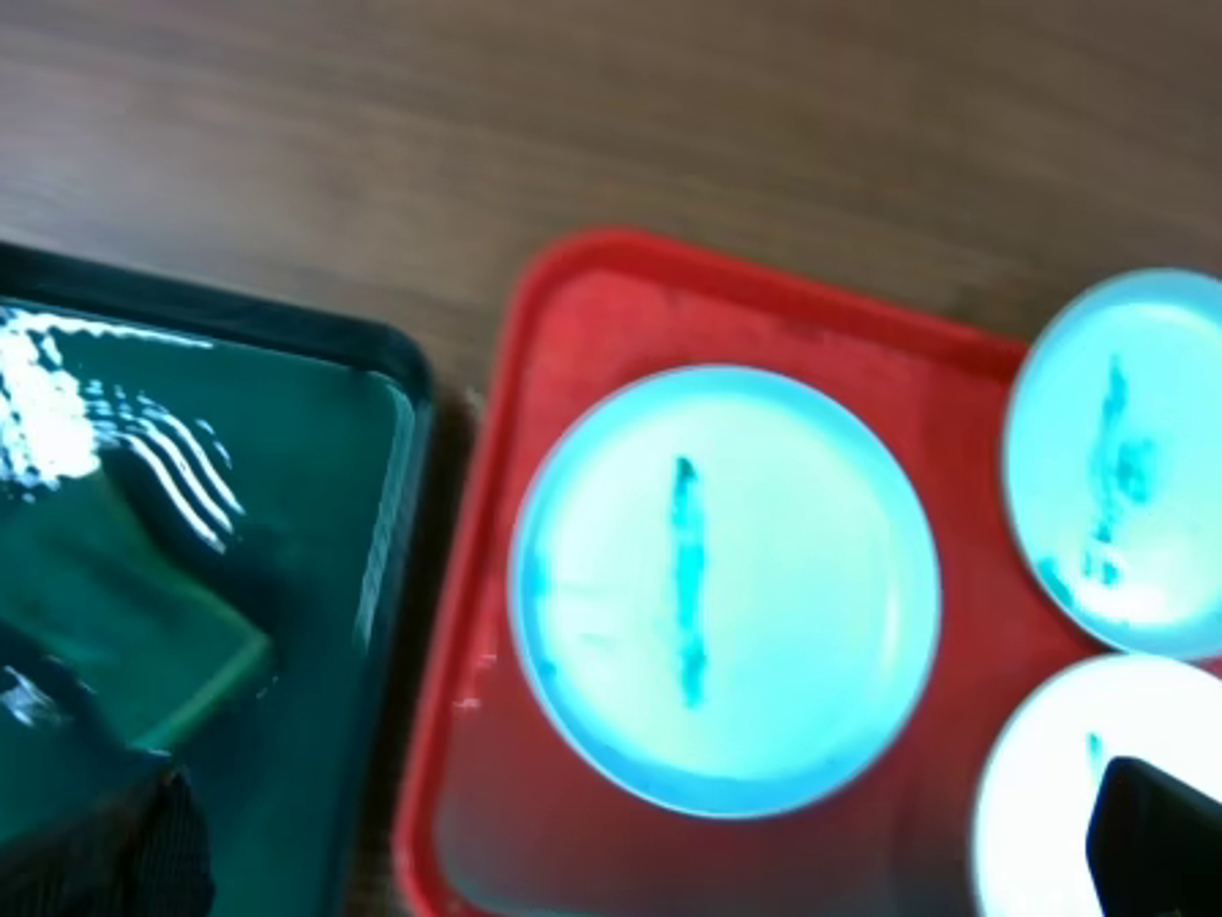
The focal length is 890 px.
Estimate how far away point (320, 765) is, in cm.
33.3
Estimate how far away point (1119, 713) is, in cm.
41.4
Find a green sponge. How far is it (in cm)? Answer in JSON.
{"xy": [154, 645], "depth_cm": 32.5}
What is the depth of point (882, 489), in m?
0.397
